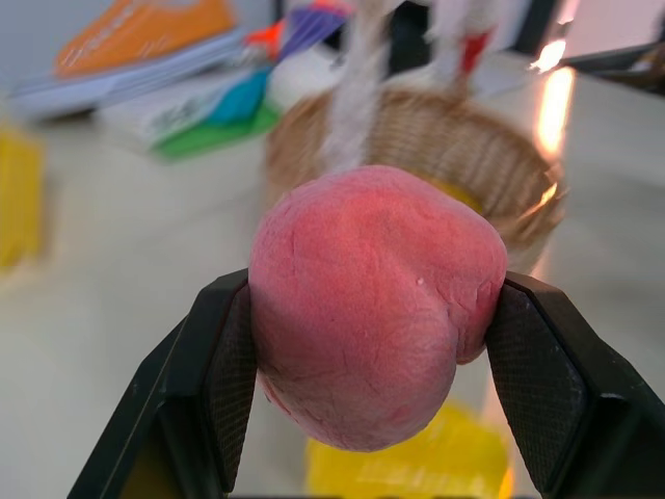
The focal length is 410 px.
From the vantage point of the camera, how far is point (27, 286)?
0.285m

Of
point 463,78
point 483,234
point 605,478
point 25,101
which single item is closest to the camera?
point 605,478

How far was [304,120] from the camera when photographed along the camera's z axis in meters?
0.313

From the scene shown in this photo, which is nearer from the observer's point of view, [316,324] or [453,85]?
[316,324]

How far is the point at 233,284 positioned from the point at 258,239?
1.2 cm

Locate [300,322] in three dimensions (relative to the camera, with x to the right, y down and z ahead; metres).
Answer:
(-0.006, 0.014, 0.081)

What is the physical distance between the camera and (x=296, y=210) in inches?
3.42

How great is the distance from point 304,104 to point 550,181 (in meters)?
0.181

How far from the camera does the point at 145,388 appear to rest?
0.207 ft

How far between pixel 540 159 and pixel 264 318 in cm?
27.0

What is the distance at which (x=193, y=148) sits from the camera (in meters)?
0.440

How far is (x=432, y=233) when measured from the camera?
0.085 m

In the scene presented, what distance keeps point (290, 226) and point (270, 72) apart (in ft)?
1.557

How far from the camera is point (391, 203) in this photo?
8.7 centimetres

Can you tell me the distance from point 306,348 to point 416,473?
0.352 feet

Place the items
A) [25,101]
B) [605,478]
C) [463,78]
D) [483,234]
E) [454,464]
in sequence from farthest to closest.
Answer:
[25,101]
[463,78]
[454,464]
[483,234]
[605,478]

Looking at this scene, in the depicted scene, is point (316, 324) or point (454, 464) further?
point (454, 464)

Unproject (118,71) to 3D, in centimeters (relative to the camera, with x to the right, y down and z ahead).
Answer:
(-23.7, -20.2, 45.2)

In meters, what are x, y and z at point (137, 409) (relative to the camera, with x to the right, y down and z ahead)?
(-0.029, 0.023, 0.060)

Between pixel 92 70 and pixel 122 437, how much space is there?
0.499 meters

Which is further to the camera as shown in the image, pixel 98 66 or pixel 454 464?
pixel 98 66

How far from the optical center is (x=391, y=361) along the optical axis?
78 mm

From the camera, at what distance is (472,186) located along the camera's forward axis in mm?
347
